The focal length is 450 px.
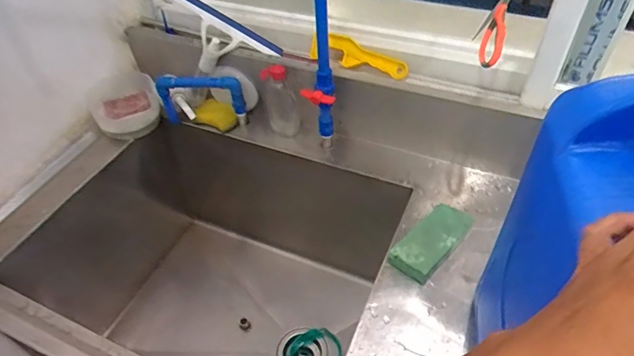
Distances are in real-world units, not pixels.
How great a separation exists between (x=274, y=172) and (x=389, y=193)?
360 millimetres

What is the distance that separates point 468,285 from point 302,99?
0.482 m

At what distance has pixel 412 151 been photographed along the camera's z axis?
0.900m

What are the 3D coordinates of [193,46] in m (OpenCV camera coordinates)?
(-0.260, -0.276, 0.948)

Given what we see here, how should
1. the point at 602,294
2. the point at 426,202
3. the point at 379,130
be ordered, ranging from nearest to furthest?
the point at 602,294 < the point at 426,202 < the point at 379,130

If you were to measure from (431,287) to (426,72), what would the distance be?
40.3 cm

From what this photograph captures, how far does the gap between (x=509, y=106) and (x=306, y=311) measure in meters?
0.649

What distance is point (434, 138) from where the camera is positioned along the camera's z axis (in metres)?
0.863

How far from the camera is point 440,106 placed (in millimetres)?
820

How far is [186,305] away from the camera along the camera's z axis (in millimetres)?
1110

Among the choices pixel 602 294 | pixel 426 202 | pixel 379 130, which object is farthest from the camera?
pixel 379 130

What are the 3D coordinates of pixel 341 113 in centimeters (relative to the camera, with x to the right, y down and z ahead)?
(5.1, -13.1, 91.7)

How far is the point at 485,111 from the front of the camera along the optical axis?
781mm

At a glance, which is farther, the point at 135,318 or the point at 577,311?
the point at 135,318

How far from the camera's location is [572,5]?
660 millimetres

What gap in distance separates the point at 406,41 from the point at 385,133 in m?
0.183

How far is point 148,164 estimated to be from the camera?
1.099 metres

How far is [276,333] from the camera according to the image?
1.059 metres

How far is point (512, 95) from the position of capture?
0.815 m

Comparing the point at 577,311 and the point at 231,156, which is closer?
the point at 577,311

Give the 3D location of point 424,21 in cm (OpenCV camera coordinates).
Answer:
(24.1, -35.1, 100.9)

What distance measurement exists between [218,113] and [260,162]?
225mm

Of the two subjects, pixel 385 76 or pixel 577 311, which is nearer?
pixel 577 311
